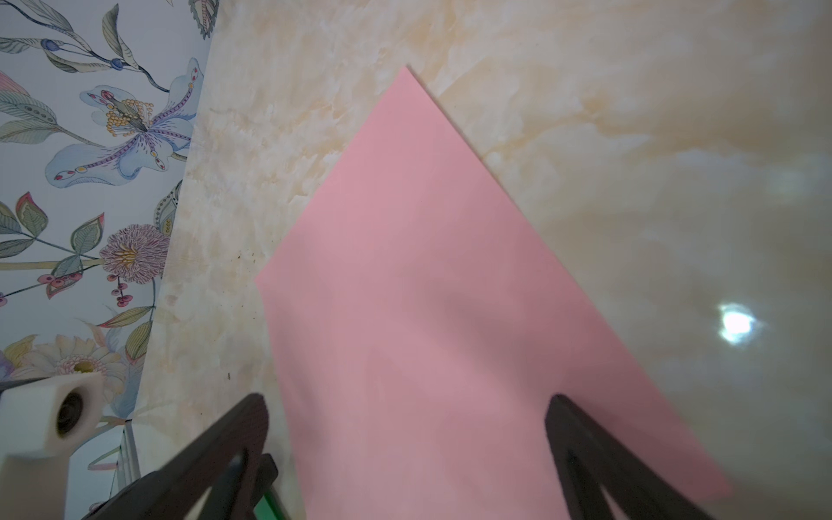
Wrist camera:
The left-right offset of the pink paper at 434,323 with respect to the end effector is 1.1 centimeters to the right.
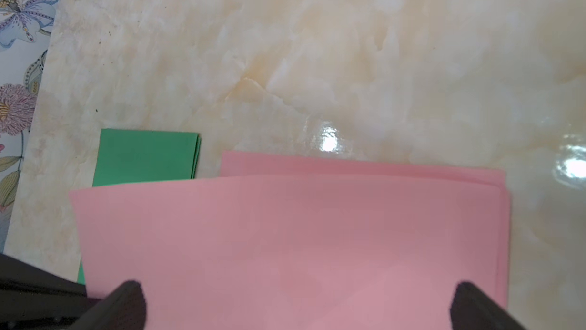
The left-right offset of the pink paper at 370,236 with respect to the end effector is 3.6 centimeters to the right.
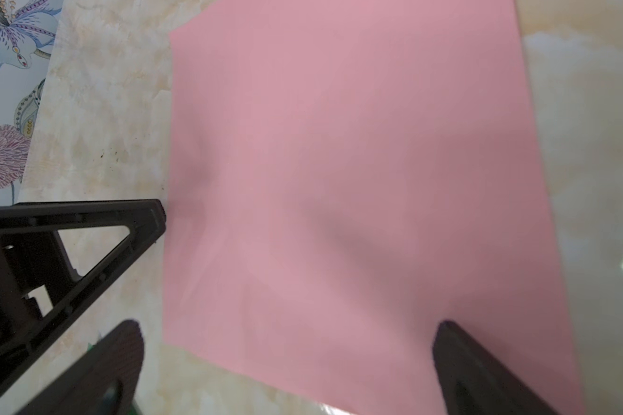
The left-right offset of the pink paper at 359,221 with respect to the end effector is 2.6 centimeters to the right.
